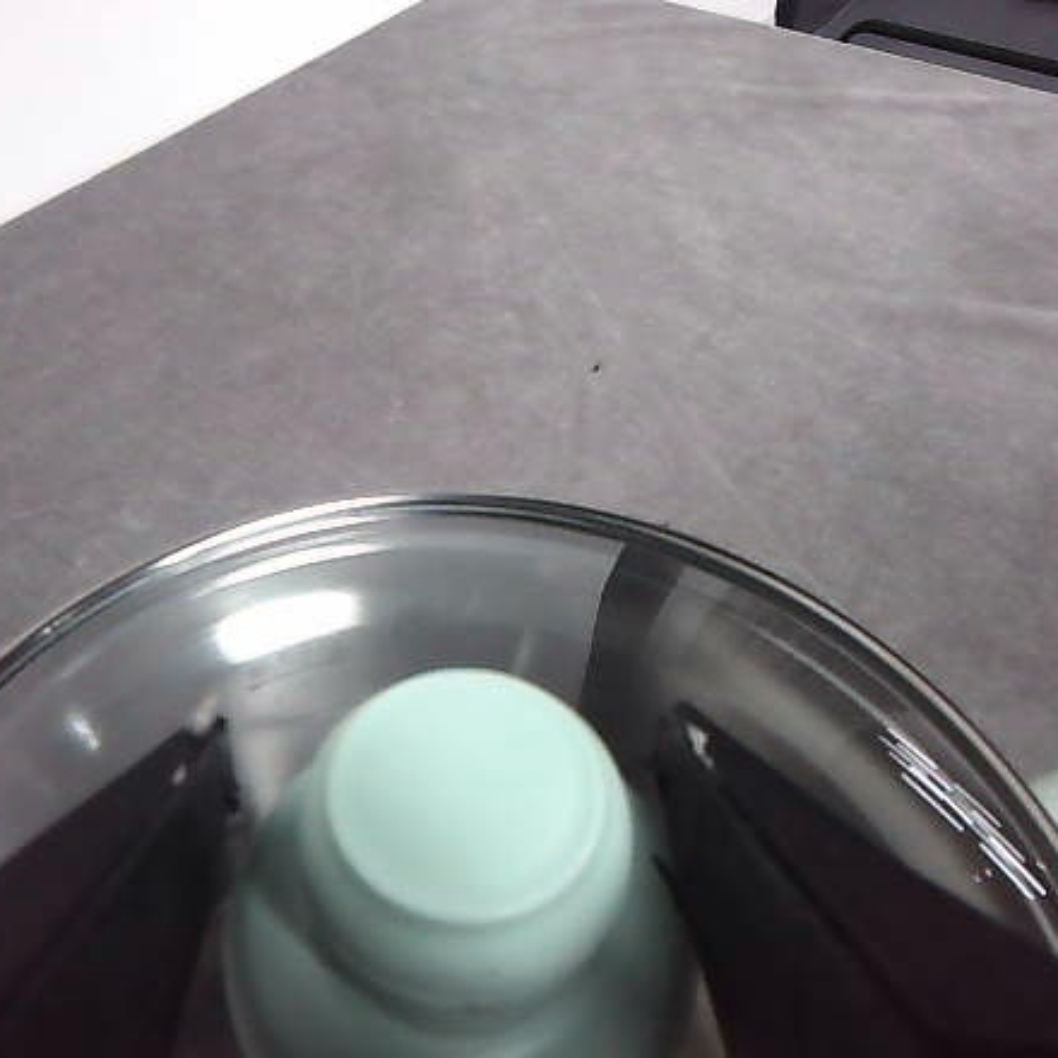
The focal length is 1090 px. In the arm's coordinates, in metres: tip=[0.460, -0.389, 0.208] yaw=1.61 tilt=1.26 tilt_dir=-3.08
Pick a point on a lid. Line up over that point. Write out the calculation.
Lid: at (138, 672)
Where the gripper would land: (454, 743)
Offset right in the picture ≈ -0.050 m
Offset up in the picture ≈ 0.035 m
Picture right, in the arm's axes = (cos(yaw), sin(yaw)) = (cos(1.61), sin(1.61)) = (-0.039, 0.999)
Picture up, in the arm's axes = (-sin(yaw), cos(yaw)) = (-0.999, -0.039)
Move = offset right × picture right + offset up × picture up = -0.050 × (-0.039, 0.999) + 0.035 × (-0.999, -0.039) = (-0.033, -0.051) m
Target = tip + move = (0.460, -0.389) + (-0.033, -0.051) = (0.427, -0.440) m
Length of the move = √((-0.033)² + (-0.051)²) = 0.061 m
Lined up to begin with (within 0.02 m)? 0.061 ≥ 0.02, so no
